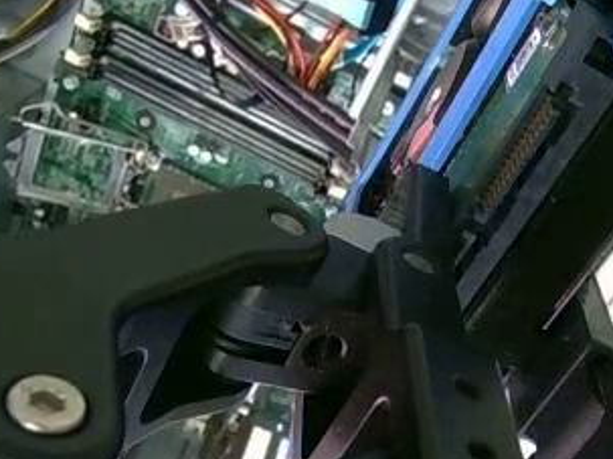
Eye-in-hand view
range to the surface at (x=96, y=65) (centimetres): 44
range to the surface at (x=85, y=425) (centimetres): 7
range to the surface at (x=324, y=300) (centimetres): 11
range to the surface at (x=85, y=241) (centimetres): 9
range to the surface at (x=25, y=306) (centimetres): 8
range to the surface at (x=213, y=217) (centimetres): 11
